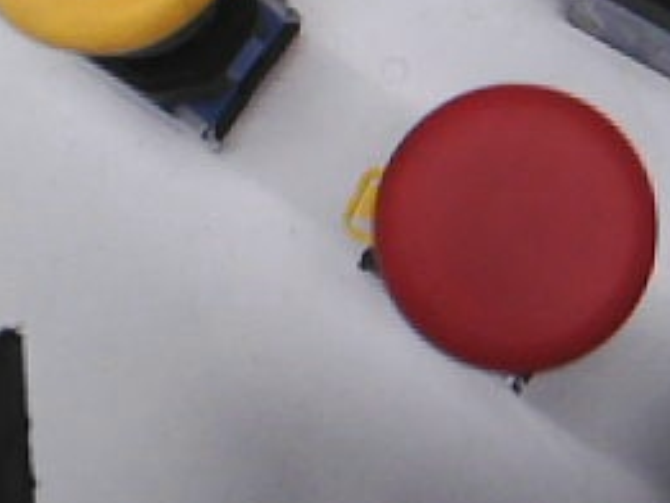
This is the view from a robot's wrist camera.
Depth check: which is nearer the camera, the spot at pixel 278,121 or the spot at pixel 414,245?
The spot at pixel 414,245 is the nearer one.
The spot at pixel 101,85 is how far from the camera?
Around 25.0 cm.
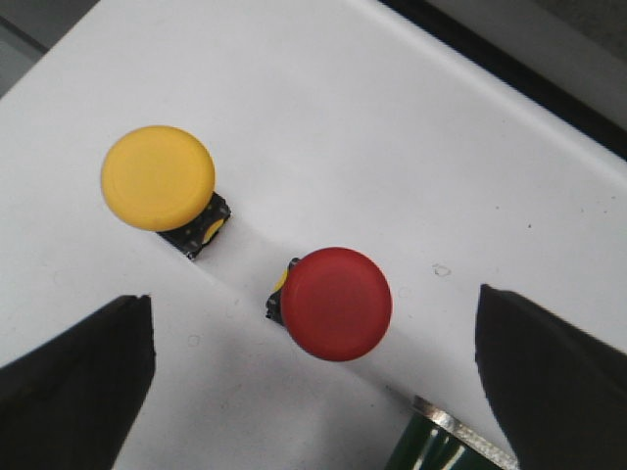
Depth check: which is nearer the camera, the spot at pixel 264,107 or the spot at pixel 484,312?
The spot at pixel 484,312 is the nearer one.
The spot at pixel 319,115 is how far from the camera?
Around 26.5 cm.
